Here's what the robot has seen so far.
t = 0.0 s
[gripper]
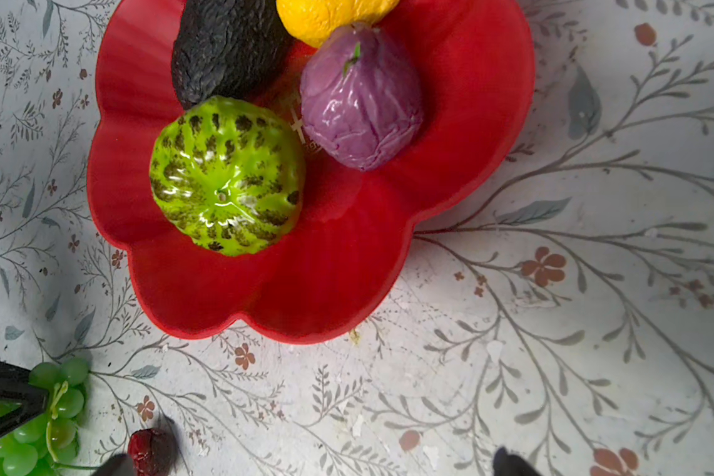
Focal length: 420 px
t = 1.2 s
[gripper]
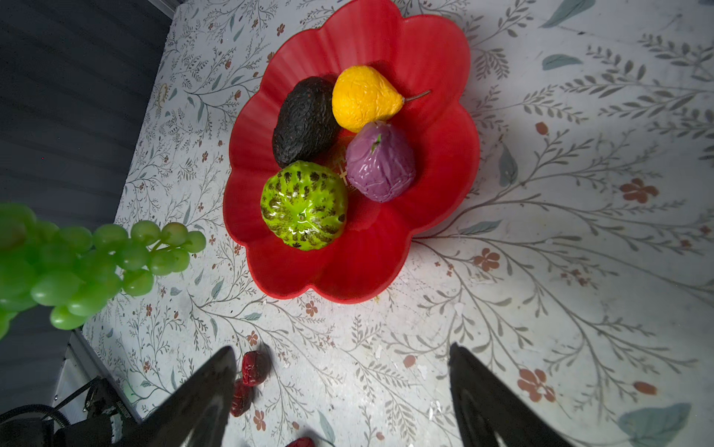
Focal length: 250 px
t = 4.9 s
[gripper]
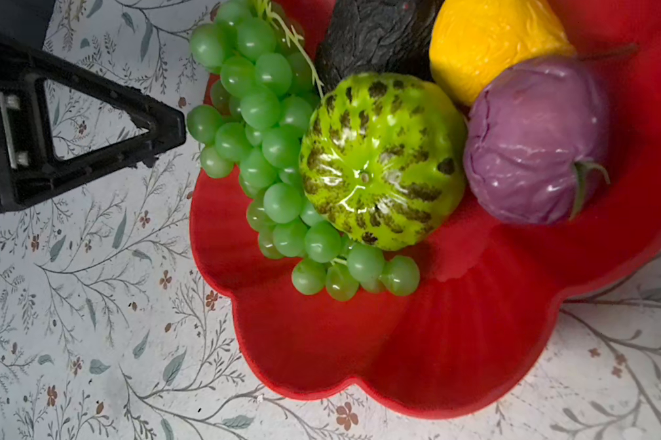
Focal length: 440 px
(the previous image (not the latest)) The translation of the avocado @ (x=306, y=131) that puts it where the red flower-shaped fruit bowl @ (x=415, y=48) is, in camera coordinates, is 3.6 in right, 2.0 in up and 1.2 in back.
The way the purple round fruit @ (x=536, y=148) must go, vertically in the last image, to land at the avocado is up.
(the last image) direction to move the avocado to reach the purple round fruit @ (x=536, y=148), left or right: right
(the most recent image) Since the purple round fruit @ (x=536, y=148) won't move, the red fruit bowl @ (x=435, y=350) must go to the right in the image to meet it.
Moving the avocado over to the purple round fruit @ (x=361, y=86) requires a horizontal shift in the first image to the right.
